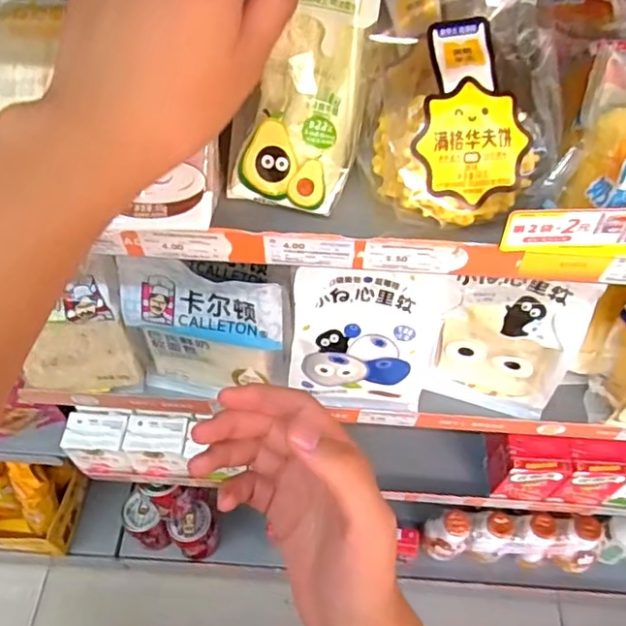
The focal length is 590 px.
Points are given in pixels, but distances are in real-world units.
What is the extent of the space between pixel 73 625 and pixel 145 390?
1.782ft

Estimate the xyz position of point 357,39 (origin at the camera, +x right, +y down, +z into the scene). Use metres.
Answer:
(0.024, -0.146, 0.317)

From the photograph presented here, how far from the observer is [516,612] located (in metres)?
0.977

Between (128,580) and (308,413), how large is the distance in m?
0.705

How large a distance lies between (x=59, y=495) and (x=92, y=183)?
0.720 meters

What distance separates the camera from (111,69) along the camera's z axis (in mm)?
230

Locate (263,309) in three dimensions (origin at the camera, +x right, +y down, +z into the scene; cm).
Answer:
(-3.9, -0.3, 46.1)

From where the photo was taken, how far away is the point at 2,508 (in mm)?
818

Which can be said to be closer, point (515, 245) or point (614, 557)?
point (515, 245)

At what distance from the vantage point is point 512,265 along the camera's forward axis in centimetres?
35.5

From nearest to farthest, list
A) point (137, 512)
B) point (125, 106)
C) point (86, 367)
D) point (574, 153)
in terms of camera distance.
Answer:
point (125, 106) < point (574, 153) < point (86, 367) < point (137, 512)

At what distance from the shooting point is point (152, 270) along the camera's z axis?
0.466 m

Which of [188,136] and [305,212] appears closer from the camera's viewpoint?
[188,136]

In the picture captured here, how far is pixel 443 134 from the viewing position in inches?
13.03

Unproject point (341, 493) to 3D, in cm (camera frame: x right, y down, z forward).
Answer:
(1.3, 8.4, 27.6)

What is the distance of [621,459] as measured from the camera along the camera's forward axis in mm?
628

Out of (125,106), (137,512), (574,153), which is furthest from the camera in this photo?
(137,512)

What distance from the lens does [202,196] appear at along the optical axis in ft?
1.090

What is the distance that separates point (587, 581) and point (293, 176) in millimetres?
858

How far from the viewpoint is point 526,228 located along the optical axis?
324 millimetres

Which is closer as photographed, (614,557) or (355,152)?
(355,152)

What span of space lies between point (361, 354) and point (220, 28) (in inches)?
11.49

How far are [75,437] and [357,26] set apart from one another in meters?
0.524
